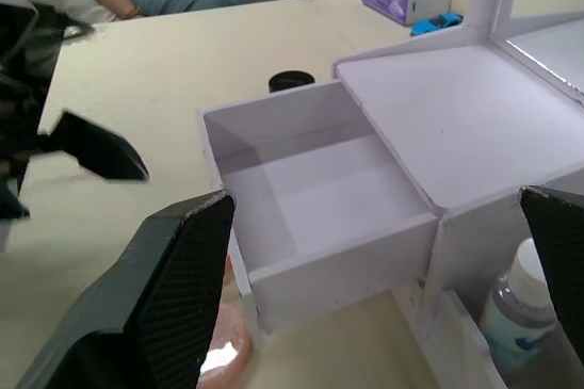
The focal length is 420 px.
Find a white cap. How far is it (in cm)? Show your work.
Position in the image: (526, 279)
Endpoints: (516, 250), (535, 306)
Span in the image = sqrt((535 - 516)**2 + (306 - 250)**2) = 59 px
Physical span ~ 2.5 cm
Distance from the camera = focal length * physical span / span in the image = 420 * 2.5 / 59 = 17.8 cm
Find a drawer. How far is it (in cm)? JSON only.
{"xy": [335, 228], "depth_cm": 24.0}
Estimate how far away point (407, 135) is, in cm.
23.7
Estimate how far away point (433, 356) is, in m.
0.253
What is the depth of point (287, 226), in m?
0.242
